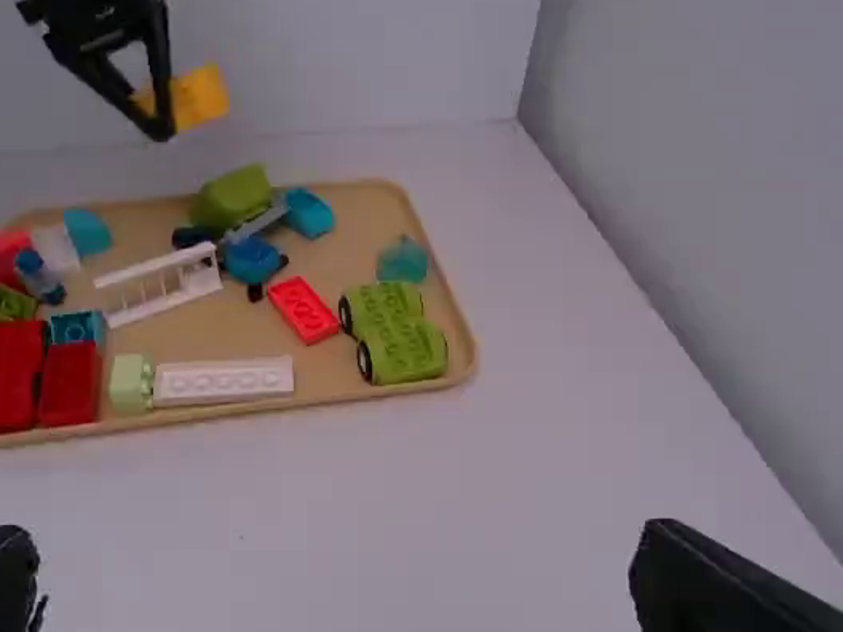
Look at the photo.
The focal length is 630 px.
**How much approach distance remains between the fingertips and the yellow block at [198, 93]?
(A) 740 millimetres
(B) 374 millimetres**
B

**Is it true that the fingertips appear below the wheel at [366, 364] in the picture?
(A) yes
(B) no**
A

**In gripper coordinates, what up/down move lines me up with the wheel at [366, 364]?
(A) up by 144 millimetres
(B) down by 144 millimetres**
B

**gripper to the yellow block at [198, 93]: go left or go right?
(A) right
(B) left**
B

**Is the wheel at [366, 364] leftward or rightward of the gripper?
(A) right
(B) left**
A

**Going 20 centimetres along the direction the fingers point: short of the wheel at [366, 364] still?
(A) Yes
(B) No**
A

